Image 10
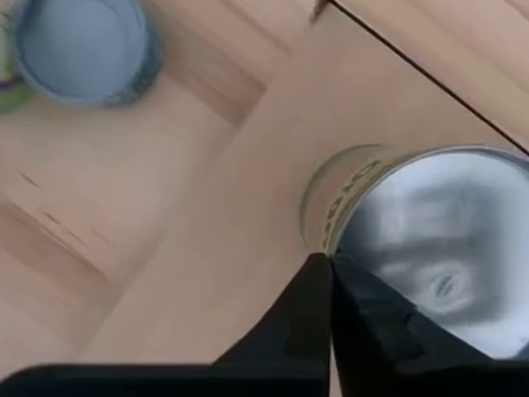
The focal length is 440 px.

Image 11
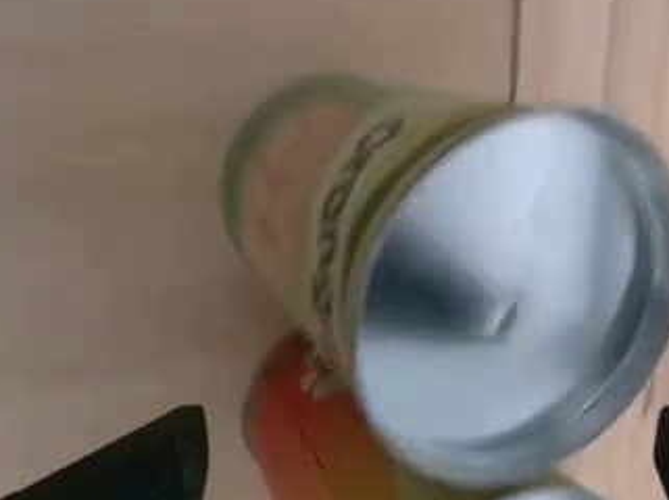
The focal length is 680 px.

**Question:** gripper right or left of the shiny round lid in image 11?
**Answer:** Left

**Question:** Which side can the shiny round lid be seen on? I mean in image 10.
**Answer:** Right

